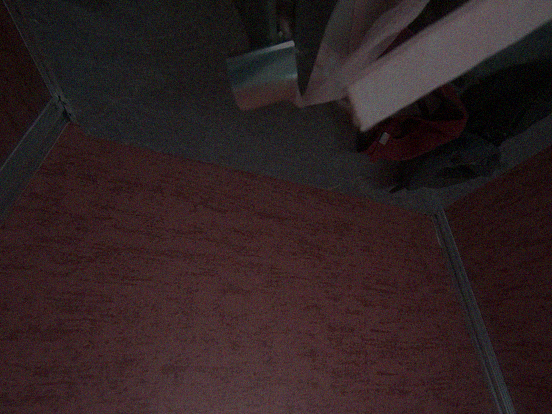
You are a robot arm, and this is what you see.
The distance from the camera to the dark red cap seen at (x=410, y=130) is 0.481 m.
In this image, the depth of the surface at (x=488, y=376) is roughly 0.623 m.
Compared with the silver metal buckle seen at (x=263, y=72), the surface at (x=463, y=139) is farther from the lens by 0.388 m.
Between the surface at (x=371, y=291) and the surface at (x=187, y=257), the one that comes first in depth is the surface at (x=187, y=257).
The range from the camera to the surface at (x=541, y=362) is 0.550 m.
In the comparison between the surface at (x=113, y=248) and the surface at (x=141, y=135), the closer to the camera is the surface at (x=113, y=248).
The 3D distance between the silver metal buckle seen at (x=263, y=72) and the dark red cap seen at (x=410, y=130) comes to 0.513 m.
